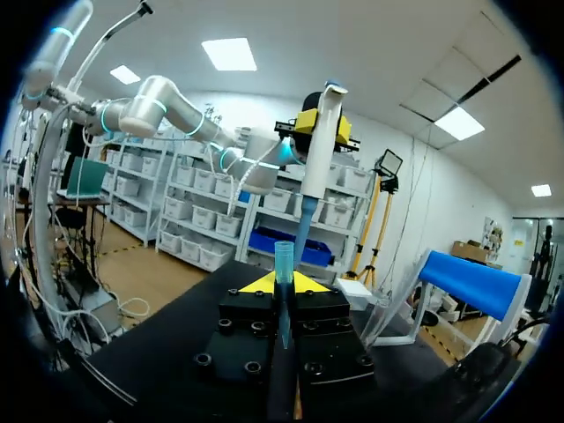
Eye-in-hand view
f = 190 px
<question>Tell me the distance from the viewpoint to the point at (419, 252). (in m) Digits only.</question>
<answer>2.25</answer>
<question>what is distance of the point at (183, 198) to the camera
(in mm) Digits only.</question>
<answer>2448</answer>
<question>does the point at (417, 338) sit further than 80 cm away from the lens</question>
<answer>nope</answer>
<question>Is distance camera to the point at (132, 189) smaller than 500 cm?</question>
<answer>yep</answer>
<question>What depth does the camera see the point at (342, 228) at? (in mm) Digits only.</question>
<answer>1868</answer>
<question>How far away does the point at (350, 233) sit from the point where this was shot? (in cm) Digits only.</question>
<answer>184</answer>
